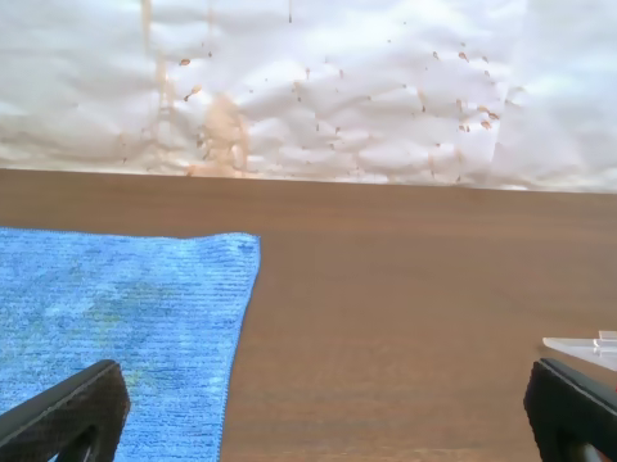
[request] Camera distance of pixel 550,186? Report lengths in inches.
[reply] 24.3in.
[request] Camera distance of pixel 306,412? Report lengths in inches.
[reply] 11.0in.
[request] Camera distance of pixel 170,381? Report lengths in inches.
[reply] 11.6in.
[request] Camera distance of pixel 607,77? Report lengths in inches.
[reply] 21.6in.
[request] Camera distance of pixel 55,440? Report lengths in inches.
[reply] 3.0in.
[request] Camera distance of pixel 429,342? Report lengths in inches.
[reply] 13.4in.
